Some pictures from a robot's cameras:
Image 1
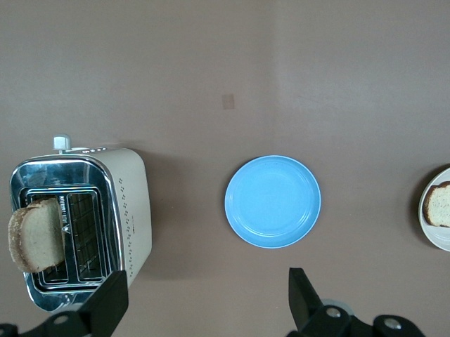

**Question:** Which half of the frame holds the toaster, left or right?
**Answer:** left

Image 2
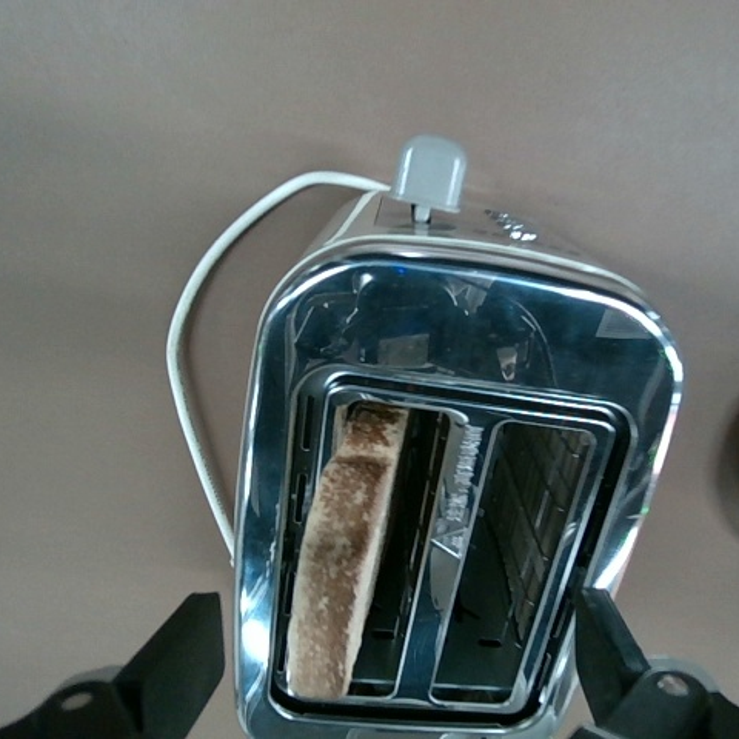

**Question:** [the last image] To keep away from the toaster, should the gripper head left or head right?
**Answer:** left

